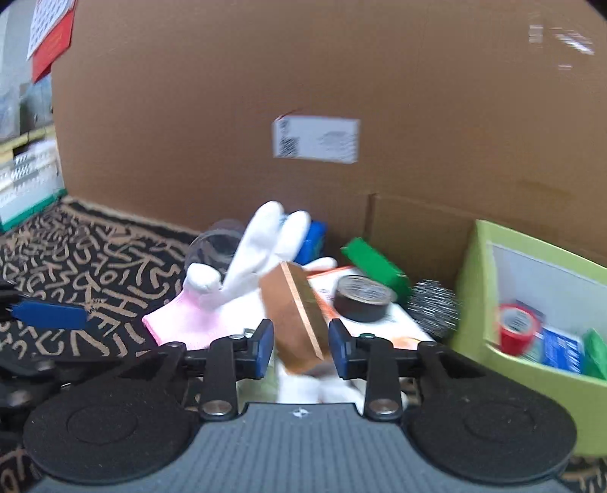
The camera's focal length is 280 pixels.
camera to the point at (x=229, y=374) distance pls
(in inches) 2.8 in.
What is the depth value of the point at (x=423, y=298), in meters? 0.209 m.
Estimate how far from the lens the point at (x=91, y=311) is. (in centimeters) 21.7 cm.
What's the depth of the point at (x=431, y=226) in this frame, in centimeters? 24.6 cm.
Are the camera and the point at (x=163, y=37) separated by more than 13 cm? Yes.
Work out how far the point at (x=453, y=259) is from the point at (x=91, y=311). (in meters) 0.359 m.
